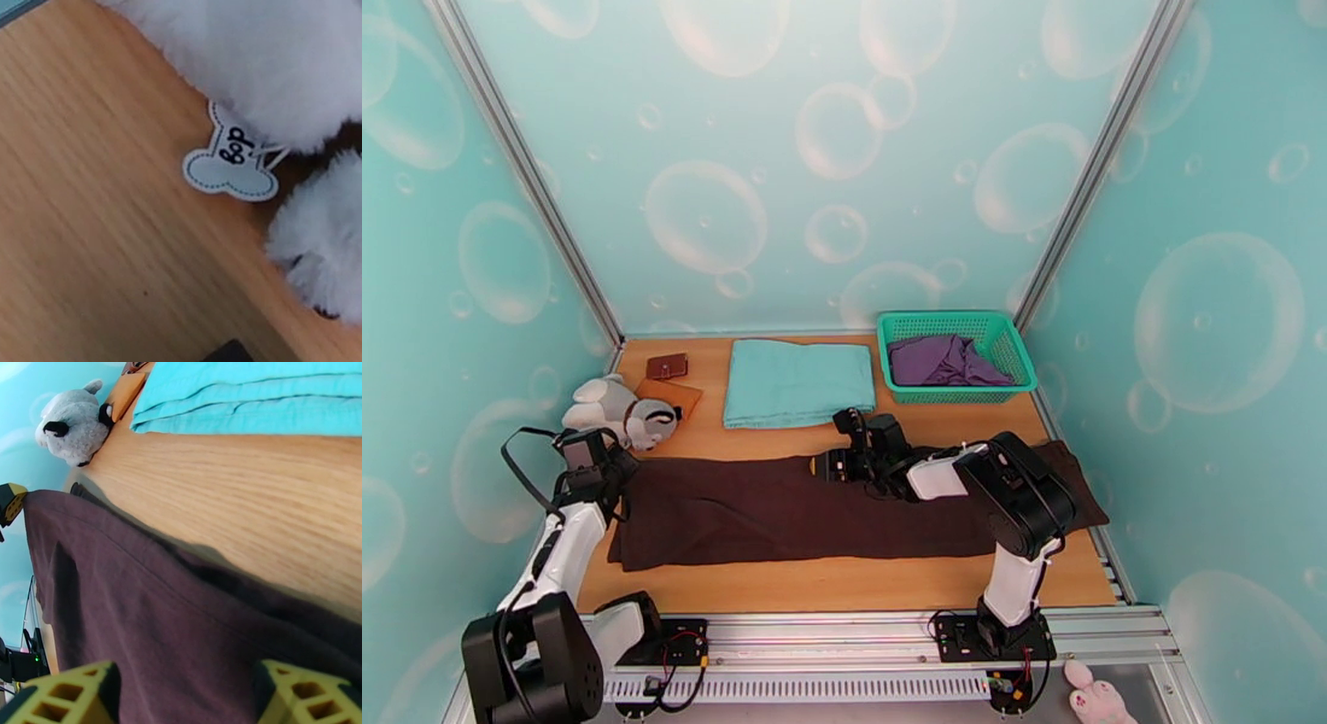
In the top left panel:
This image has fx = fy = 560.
1. which is deeper the plush dog at <332, 3> or the bone-shaped tag at <230, 163>
the bone-shaped tag
2. Less than 40 centimetres between the lens and the spot at <217, 88>?
yep
3. which of the spot at <349, 100> and the spot at <185, 100> does the camera see from farther away
the spot at <185, 100>
4. Find the depth of the spot at <309, 246>.
approximately 17.3 centimetres
